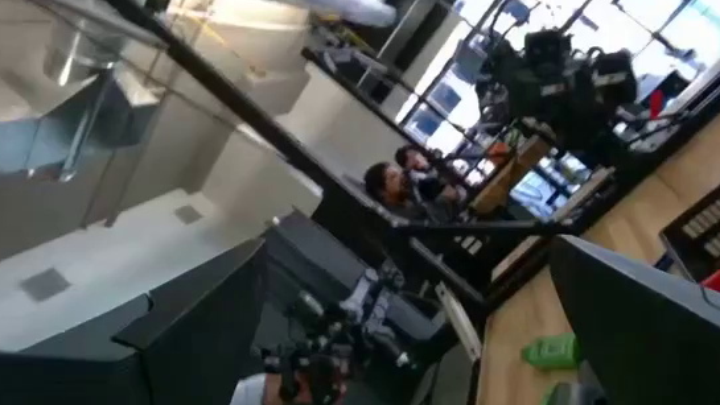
The range from the camera to the point at (68,124) is 2.33 m.
The point at (682,306) is at a depth of 0.07 m.
Measured point to point, the point at (682,306) and the point at (674,34) are 3.94 m apart.
Seen from the camera, the point at (101,264) lies at a depth of 3.14 m.
Seen from the camera, of the point at (398,0) and the point at (518,318) the further one is the point at (398,0).
From where the picture was taken, the point at (674,34) is about 3.02 m away.
